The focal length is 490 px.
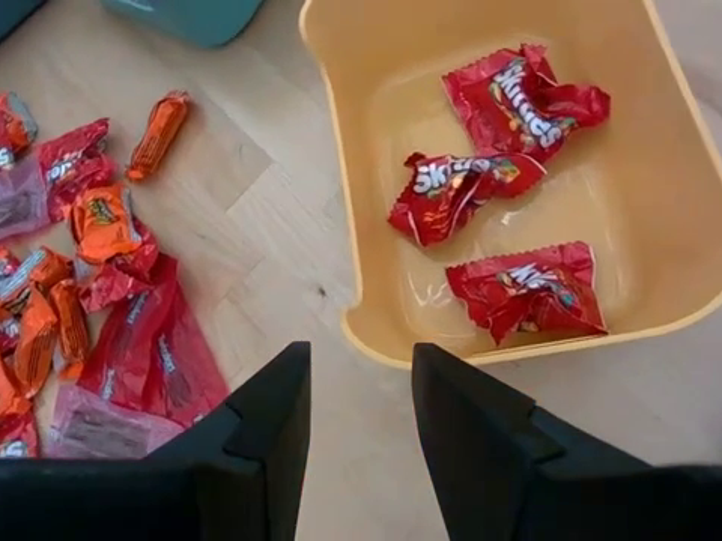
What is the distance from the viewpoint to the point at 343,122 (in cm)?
26.2

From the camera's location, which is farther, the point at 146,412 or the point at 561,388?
the point at 146,412

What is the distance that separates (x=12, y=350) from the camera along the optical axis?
0.327 metres

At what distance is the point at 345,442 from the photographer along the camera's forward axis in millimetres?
262

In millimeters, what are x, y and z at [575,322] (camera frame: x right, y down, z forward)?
(86, 21, 203)

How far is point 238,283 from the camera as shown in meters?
0.305

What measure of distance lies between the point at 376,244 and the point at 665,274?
0.131 metres

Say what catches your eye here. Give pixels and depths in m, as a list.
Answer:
- yellow bowl [677, 286]: 0.204 m

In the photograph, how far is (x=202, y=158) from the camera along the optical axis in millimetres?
338

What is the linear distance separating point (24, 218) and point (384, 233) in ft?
0.980

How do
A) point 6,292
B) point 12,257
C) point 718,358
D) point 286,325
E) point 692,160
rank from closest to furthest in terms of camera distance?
point 692,160, point 718,358, point 286,325, point 6,292, point 12,257

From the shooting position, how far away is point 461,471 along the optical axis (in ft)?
0.258

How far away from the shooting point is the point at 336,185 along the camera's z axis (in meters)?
0.304

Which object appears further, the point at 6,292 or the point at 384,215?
the point at 6,292

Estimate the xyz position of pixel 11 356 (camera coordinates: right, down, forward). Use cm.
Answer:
(-25.1, 6.2, 32.4)

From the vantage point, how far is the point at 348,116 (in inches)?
10.76

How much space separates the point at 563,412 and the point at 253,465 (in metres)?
0.221

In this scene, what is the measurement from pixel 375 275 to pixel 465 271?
5.0 cm
